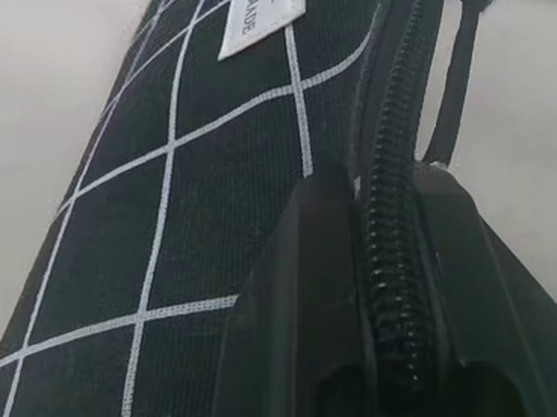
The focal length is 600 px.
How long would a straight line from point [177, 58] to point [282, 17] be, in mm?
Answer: Roughly 43 millimeters.
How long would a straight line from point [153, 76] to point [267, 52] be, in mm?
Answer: Roughly 51 millimeters.
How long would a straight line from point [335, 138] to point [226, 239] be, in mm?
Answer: Roughly 28 millimeters.
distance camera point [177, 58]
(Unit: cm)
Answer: Roughly 16.9 centimeters.
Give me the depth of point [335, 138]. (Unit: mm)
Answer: Roughly 103 millimeters.
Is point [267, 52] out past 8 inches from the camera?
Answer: No.
